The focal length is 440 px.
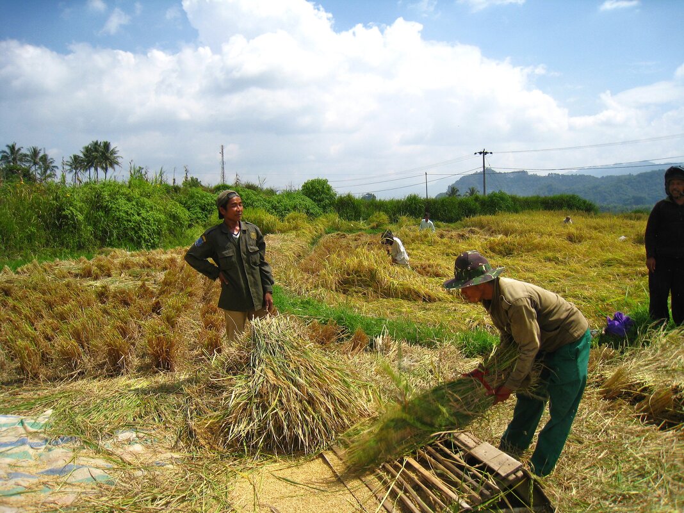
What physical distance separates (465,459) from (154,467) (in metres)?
1.89

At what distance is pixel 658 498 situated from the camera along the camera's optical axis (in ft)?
6.73

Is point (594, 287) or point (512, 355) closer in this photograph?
point (512, 355)

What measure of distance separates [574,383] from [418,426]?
0.91m

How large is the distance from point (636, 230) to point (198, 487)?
16.8 meters

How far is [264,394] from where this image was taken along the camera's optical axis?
123 inches

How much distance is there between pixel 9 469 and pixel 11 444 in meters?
0.33

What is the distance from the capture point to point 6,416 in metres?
3.24

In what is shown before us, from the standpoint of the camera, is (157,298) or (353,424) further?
(157,298)

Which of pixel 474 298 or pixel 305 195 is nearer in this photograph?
pixel 474 298

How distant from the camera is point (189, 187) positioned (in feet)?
59.9

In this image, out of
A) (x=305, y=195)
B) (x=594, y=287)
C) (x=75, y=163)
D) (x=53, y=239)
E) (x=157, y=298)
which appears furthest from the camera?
(x=75, y=163)

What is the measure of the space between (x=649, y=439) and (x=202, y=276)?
633 centimetres

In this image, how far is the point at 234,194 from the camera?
390 centimetres

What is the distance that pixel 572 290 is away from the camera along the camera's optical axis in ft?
23.2

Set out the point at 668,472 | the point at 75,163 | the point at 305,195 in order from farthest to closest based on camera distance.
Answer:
1. the point at 75,163
2. the point at 305,195
3. the point at 668,472

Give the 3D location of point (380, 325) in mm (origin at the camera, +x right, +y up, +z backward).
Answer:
(463, -827, -5258)

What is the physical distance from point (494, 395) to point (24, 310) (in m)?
5.16

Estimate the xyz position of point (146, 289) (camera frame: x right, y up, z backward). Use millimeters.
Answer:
(-2729, -457, -6152)

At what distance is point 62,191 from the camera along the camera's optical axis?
32.8 feet

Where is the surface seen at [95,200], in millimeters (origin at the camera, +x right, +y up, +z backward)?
(-5808, 1326, -10344)

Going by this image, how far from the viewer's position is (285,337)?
11.2 feet

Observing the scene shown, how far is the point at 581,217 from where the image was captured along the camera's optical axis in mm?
22875
